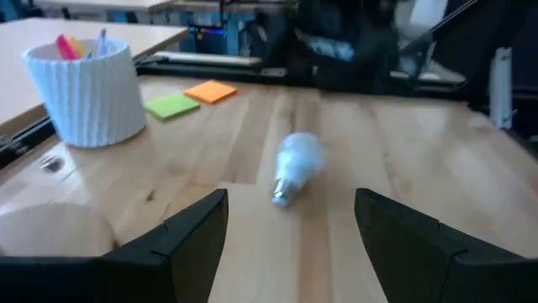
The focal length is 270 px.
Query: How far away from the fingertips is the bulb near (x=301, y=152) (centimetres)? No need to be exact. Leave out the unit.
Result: 19
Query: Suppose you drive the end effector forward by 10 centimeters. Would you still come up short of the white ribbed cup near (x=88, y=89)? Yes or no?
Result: Yes
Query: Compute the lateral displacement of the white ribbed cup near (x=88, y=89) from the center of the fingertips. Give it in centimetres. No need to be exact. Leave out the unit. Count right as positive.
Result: -24
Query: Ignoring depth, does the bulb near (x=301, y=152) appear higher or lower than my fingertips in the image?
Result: Higher
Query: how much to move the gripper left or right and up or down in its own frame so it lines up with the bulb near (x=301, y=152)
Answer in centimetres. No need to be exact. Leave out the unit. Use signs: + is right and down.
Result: (2, 5)
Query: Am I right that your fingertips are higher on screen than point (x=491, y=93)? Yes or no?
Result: No
